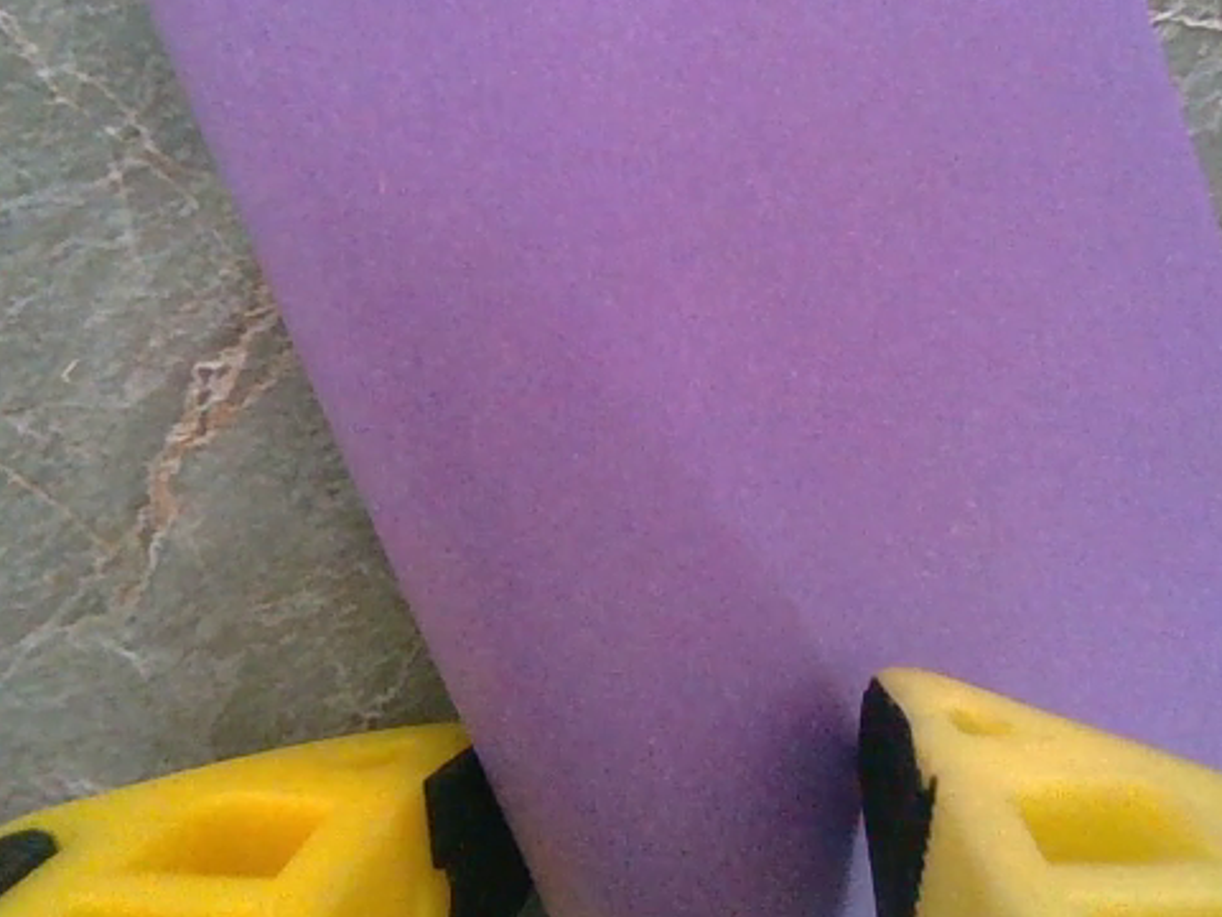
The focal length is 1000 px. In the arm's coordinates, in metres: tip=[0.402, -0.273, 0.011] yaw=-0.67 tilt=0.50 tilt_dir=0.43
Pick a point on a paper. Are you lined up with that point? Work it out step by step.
Paper: pixel (737, 250)
Spot straight below the gripper: (659, 724)
Gap right in the image ≈ 0.006 m
Gap up in the image ≈ 0.043 m
Image right, in the arm's axes = (cos(yaw), sin(yaw)) = (cos(-0.67), sin(-0.67)) = (0.784, -0.621)
Image up, in the arm's axes = (-sin(yaw), cos(yaw)) = (0.621, 0.784)
Move = gap right · image right + gap up · image up = 0.006 · (0.784, -0.621) + 0.043 · (0.621, 0.784) = (0.031, 0.030) m
New position = tip + move = (0.402, -0.273) + (0.031, 0.030) = (0.433, -0.243) m
Length of the move = √(0.031² + 0.030²) = 0.043 m
Lined up (within 0.02 m)? 0.043 ≥ 0.02, so no
